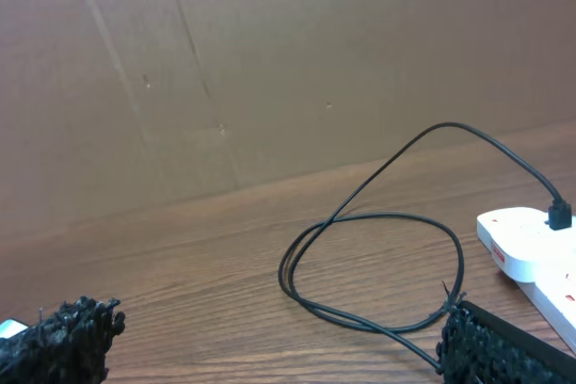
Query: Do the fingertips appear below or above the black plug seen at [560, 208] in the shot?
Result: The fingertips appear below the black plug seen at [560, 208] in the shot.
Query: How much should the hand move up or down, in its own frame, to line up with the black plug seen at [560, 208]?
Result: Move the gripper 2.0 in down.
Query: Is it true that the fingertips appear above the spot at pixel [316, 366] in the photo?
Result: Yes.
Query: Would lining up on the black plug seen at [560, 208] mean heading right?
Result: Yes.
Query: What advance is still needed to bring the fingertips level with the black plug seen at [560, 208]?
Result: About 6.4 in, forward only.
